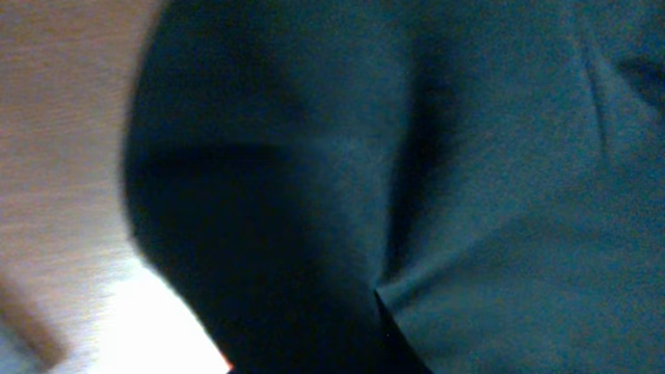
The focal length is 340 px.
Camera-to-pixel column 452, row 118 range? Roughly is fine.
Answer:
It's roughly 5 inches from the lens.
How far apart are pixel column 452, row 118 and pixel column 539, row 178 in real space, point to point? Roughly is fine.
Answer:
About 2 inches apart.
Find the distance between pixel column 617, row 159 and the camera. Roughly is fine.
Answer:
Estimated at 6 inches.
Pixel column 539, row 178 vs pixel column 463, row 106: is the first one nearer the camera? (Y/N)
Answer:
N
dist pixel column 99, row 47 to pixel column 338, row 198? Roughly is fine.
Answer:
They're about 4 inches apart.
Can you tell how far pixel column 338, row 198 is from the camera? Roughly is fine.
Answer:
Somewhere near 5 inches.
How far into the scene is pixel column 549, row 89, counting from the camera? Roughly is fine.
Answer:
Maybe 5 inches.
